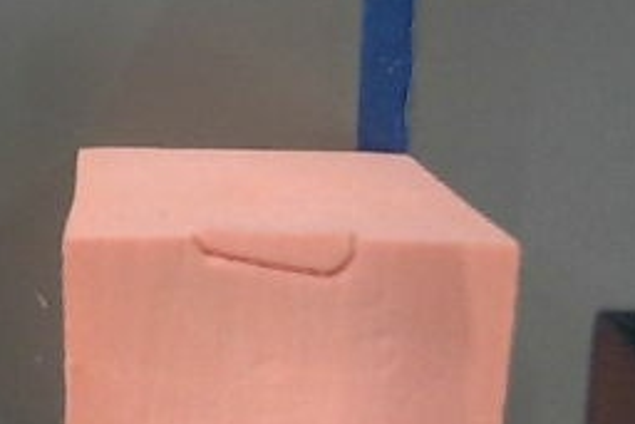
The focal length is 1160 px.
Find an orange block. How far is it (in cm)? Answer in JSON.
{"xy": [291, 316], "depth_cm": 15.5}
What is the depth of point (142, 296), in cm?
15.5
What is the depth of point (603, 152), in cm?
21.6
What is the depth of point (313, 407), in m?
0.157
